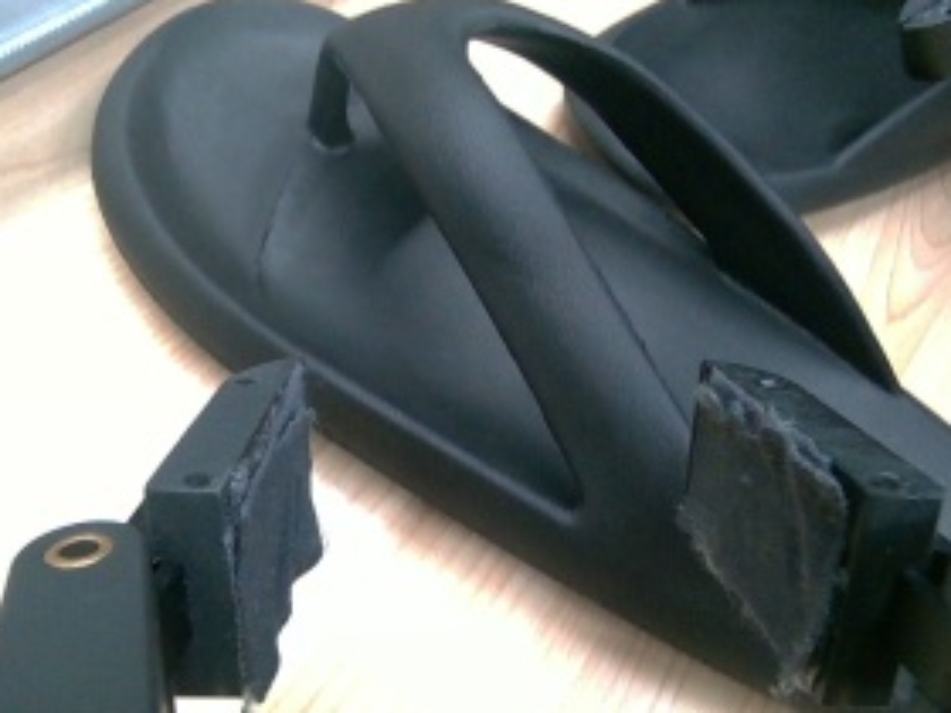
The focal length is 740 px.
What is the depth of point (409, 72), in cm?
16.1
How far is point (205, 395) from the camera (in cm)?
17.7
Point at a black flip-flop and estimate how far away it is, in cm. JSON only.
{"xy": [361, 225], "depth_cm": 19.2}
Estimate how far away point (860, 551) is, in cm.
7.3
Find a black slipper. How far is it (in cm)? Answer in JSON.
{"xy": [786, 66], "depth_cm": 26.6}
